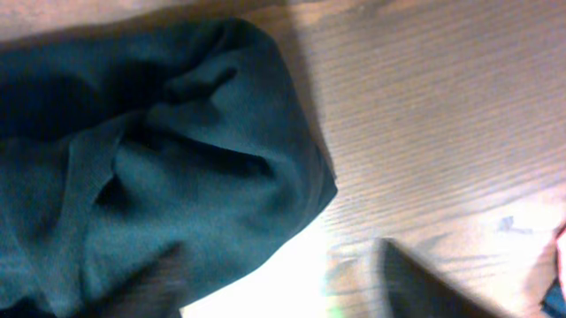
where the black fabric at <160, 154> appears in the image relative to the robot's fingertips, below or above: above
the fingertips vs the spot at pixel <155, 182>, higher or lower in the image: lower
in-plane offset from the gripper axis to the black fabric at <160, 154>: 4.5 centimeters left, then 2.7 centimeters up
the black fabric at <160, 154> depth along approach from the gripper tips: 2.7 centimeters
